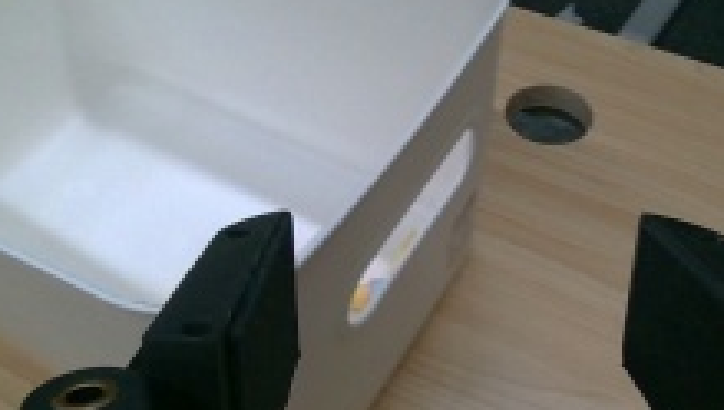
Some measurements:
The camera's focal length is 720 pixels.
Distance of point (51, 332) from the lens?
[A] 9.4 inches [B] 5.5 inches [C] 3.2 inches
[A]

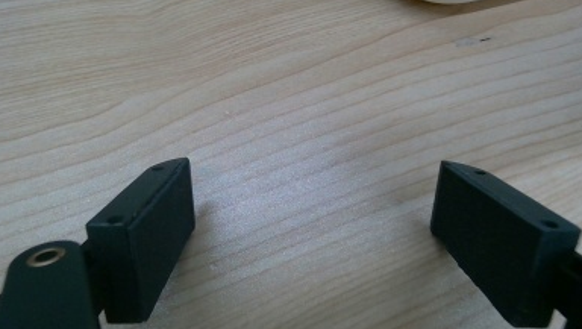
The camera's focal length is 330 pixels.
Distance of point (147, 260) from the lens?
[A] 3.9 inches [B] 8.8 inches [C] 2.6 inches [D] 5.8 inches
[C]

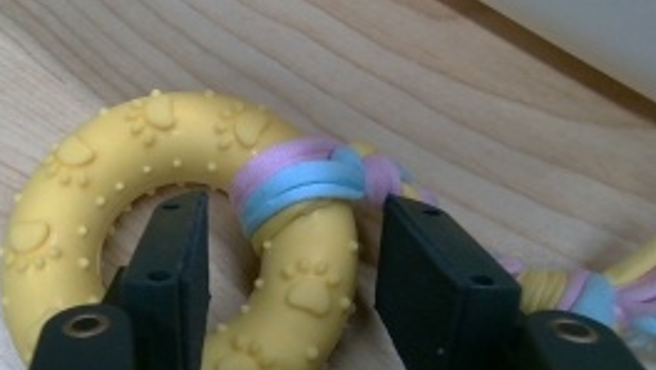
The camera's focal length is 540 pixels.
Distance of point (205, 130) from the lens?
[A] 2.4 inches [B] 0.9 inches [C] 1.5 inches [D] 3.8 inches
[D]

